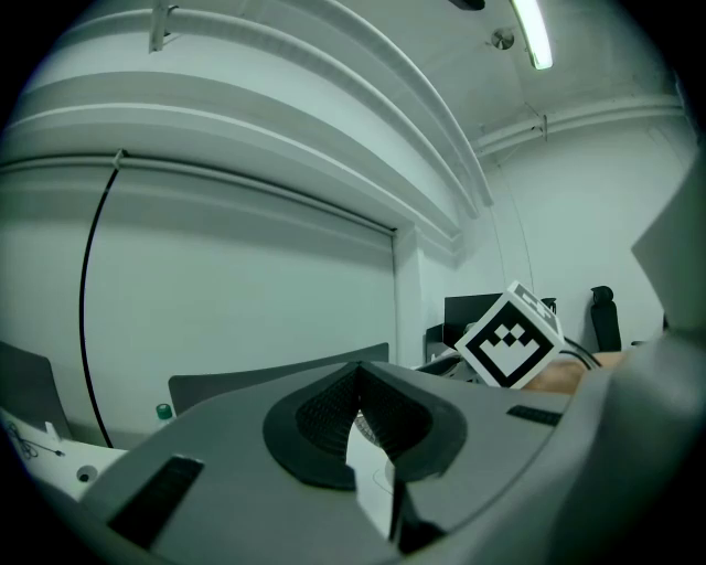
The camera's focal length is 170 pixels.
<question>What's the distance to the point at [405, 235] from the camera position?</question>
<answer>124.1 centimetres</answer>
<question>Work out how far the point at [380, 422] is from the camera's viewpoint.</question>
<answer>8.1 centimetres</answer>
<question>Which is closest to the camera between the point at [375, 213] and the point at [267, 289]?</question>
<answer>The point at [267, 289]</answer>
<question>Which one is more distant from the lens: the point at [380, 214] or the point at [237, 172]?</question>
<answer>The point at [380, 214]</answer>
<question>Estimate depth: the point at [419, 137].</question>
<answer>66.4 centimetres</answer>
